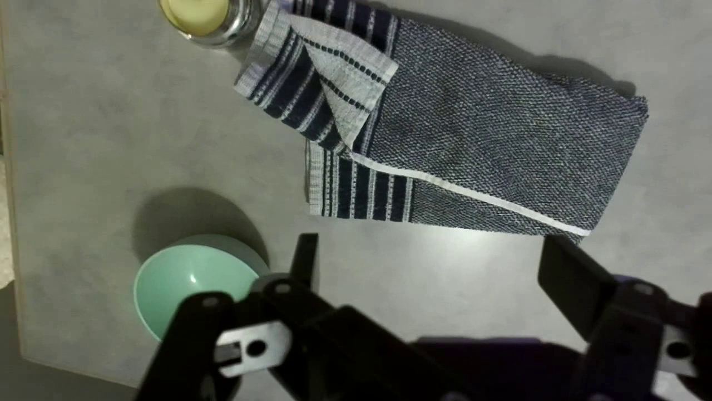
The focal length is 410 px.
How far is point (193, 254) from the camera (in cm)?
48.3
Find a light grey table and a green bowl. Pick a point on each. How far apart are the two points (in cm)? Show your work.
Light grey table: pixel (84, 140), depth ≈ 45.3 cm
Green bowl: pixel (189, 284), depth ≈ 50.3 cm
Difference in the image plane ≈ 19.5 cm
Depth difference = 50.3 − 45.3 = 5.0 cm
Total distance = √(difference in the image plane² + depth difference²) = √(19.5² + 5.0²) = 20.1 cm
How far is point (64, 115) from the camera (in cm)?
44.3
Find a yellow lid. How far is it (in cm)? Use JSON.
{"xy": [206, 17], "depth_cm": 33.1}
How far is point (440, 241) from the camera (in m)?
0.469
